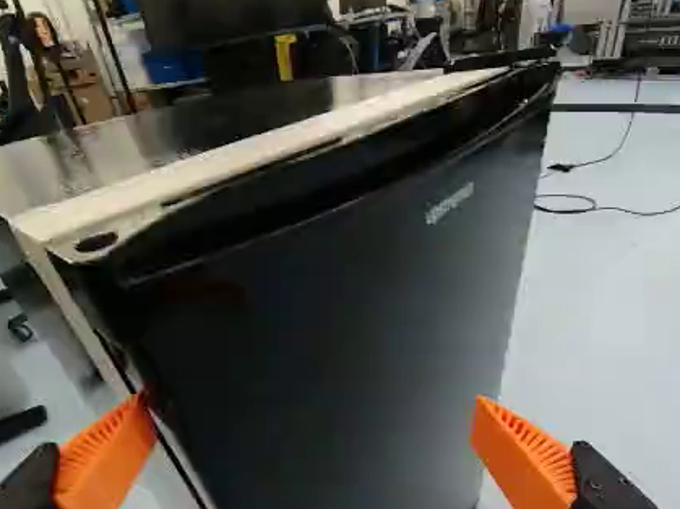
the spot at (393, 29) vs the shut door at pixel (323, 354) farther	the spot at (393, 29)
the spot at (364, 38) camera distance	686.8 cm
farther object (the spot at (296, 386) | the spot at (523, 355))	the spot at (523, 355)
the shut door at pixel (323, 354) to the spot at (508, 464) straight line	10.9 cm
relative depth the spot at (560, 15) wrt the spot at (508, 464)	842.7 cm
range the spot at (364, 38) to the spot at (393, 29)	81.8 cm
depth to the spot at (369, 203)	21.7 cm
